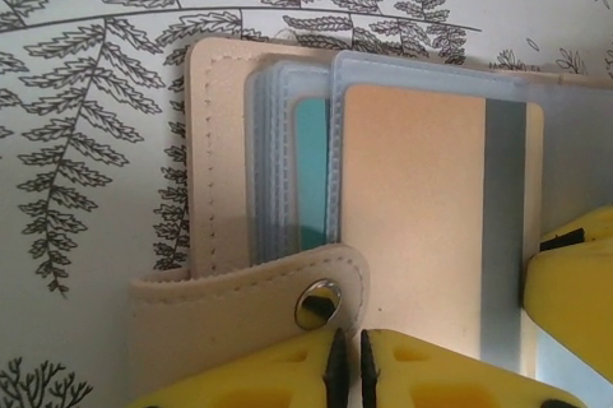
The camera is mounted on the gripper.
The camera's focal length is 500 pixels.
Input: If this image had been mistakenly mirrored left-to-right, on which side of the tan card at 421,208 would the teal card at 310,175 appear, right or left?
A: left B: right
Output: B
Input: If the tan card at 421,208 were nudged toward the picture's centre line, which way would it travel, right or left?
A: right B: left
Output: B
